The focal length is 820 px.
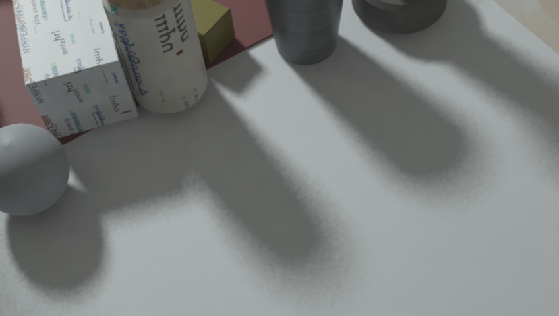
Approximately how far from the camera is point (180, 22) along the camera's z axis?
0.580 metres

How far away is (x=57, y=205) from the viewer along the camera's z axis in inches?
24.34

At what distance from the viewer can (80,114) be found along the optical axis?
0.634 m

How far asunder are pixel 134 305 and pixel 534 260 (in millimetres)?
278

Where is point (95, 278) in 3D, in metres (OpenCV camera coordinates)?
(-0.130, 0.085, 0.583)

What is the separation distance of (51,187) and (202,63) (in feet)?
0.495

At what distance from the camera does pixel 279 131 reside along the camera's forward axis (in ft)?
2.108

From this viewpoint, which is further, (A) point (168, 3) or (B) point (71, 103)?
(B) point (71, 103)

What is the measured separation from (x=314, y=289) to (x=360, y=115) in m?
0.152

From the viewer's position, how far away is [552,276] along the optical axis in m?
0.562

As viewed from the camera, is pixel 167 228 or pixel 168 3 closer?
pixel 168 3

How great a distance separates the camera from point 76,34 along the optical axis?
0.615 meters

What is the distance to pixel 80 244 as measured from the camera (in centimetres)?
59.9

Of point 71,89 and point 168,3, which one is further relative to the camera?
point 71,89

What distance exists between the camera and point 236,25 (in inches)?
27.69

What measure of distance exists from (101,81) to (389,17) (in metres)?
0.236

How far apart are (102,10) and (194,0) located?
0.268ft

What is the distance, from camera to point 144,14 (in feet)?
1.832

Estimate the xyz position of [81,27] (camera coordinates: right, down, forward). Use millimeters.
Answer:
(-149, -98, 619)

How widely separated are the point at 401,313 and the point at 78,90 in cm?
28.4

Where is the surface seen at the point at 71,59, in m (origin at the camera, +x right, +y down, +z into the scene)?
(-0.152, -0.072, 0.602)
